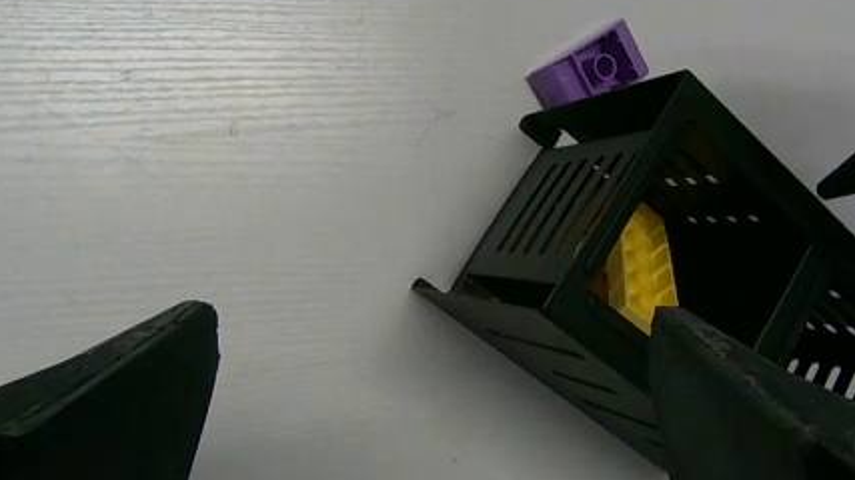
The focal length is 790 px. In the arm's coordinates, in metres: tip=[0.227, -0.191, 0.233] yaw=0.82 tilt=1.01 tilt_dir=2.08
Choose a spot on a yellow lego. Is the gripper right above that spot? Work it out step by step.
Yellow lego: pixel (639, 285)
Spot straight below the gripper: (229, 295)
Error right in the picture ~ 0.142 m
Error up in the picture ~ 0.005 m
Picture right, in the arm's axes = (cos(yaw), sin(yaw)) = (cos(0.82), sin(0.82)) = (0.682, 0.731)
Picture up, in the arm's axes = (-sin(yaw), cos(yaw)) = (-0.731, 0.682)
Move = error right * picture right + error up * picture up = 0.142 * (0.682, 0.731) + 0.005 * (-0.731, 0.682) = (0.093, 0.107) m
New position = tip + move = (0.227, -0.191) + (0.093, 0.107) = (0.320, -0.084) m
Length of the move = sqrt(0.093**2 + 0.107**2) = 0.142 m
Lined up (within 0.02 m)? 0.142 >= 0.02, so no
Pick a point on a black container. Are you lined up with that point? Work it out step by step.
Black container: pixel (767, 267)
Spot straight below the gripper: (229, 295)
Error right in the picture ~ 0.196 m
Error up in the picture ~ 0.012 m
Picture right, in the arm's axes = (cos(yaw), sin(yaw)) = (cos(0.82), sin(0.82)) = (0.682, 0.731)
Picture up, in the arm's axes = (-sin(yaw), cos(yaw)) = (-0.731, 0.682)
Move = error right * picture right + error up * picture up = 0.196 * (0.682, 0.731) + 0.012 * (-0.731, 0.682) = (0.125, 0.151) m
New position = tip + move = (0.227, -0.191) + (0.125, 0.151) = (0.352, -0.040) m
Length of the move = sqrt(0.125**2 + 0.151**2) = 0.196 m
Lined up (within 0.02 m)? 0.196 >= 0.02, so no
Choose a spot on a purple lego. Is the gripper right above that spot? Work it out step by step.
Purple lego: pixel (603, 65)
Spot straight below the gripper: (229, 295)
Error right in the picture ~ 0.184 m
Error up in the picture ~ 0.118 m
Picture right, in the arm's axes = (cos(yaw), sin(yaw)) = (cos(0.82), sin(0.82)) = (0.682, 0.731)
Picture up, in the arm's axes = (-sin(yaw), cos(yaw)) = (-0.731, 0.682)
Move = error right * picture right + error up * picture up = 0.184 * (0.682, 0.731) + 0.118 * (-0.731, 0.682) = (0.039, 0.215) m
New position = tip + move = (0.227, -0.191) + (0.039, 0.215) = (0.266, 0.024) m
Length of the move = sqrt(0.039**2 + 0.215**2) = 0.219 m
Lined up (within 0.02 m)? 0.219 >= 0.02, so no
